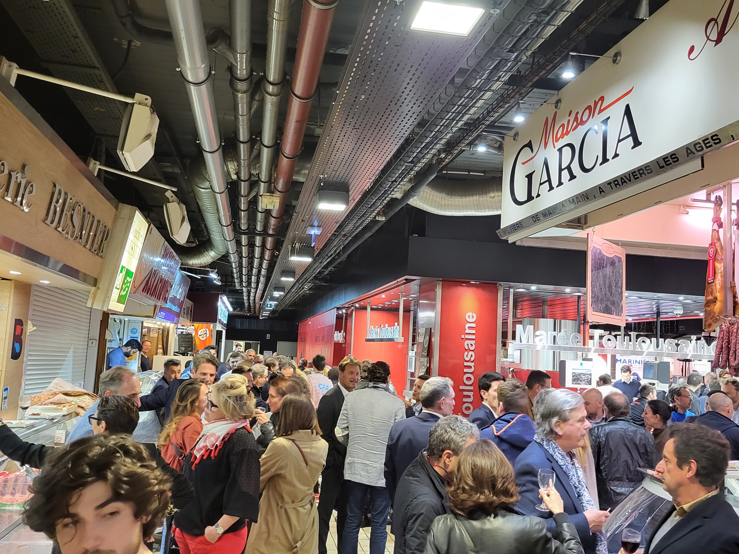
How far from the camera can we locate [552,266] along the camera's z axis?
10183 mm

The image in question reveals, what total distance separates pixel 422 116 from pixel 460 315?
5.52 m

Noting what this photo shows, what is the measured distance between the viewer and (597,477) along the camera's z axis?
4.72 m

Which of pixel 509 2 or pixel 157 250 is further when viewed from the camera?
pixel 157 250

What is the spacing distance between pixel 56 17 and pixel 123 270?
3138 millimetres

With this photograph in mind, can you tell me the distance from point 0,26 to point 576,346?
727 centimetres

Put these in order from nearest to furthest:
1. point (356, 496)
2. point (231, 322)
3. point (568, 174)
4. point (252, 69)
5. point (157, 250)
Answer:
point (568, 174) < point (356, 496) < point (252, 69) < point (157, 250) < point (231, 322)

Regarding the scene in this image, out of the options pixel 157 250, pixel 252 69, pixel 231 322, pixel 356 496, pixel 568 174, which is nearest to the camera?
pixel 568 174

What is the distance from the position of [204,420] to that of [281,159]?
2.99 metres

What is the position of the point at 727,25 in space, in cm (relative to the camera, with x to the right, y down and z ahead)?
(160, -112, 283)

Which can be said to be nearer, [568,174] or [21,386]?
[568,174]

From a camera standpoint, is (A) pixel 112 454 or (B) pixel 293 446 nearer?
(A) pixel 112 454

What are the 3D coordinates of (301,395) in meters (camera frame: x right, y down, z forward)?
(-0.41, 0.72, 3.85)

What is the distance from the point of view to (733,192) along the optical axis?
5.85 meters

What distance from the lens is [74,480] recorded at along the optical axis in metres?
1.37

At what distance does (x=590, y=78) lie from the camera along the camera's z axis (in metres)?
3.97

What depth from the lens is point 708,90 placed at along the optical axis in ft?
9.42

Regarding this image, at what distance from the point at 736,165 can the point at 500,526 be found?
8.56 ft

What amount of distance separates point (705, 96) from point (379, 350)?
517 inches

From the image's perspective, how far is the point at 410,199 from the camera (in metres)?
8.17

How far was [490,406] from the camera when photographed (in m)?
5.34

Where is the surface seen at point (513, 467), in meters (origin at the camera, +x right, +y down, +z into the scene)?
(0.76, 1.00, 3.35)

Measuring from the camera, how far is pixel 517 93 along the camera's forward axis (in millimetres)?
4860
